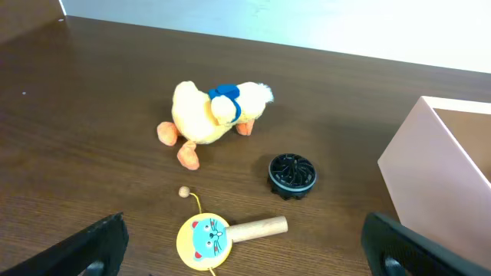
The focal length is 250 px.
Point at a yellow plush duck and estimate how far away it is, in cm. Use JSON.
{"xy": [207, 113], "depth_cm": 28.0}
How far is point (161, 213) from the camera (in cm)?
24.7
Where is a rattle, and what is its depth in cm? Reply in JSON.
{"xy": [207, 236], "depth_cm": 22.1}
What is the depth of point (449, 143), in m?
0.209
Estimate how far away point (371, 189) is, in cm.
29.0
